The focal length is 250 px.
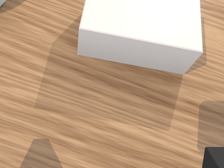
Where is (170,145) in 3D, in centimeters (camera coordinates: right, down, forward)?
(4.4, 4.6, 18.4)

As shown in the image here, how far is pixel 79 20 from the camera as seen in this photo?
221 mm

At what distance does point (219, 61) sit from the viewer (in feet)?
0.741

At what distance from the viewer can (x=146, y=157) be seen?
17.7 cm

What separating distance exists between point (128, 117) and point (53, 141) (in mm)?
58

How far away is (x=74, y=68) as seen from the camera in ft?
0.653

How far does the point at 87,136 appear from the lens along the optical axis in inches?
6.96

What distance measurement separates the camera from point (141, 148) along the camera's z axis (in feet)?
0.588

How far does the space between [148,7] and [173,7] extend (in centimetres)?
2.0

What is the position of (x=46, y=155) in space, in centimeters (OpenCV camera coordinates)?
(-4.5, 4.8, 16.6)

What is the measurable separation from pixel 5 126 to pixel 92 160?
0.065 metres

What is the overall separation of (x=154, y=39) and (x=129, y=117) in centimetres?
6.1

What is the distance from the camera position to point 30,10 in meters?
0.217

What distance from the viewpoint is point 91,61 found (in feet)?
0.671

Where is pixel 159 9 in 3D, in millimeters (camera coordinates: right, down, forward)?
(37, -58, 193)

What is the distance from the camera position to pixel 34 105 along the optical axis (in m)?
0.180
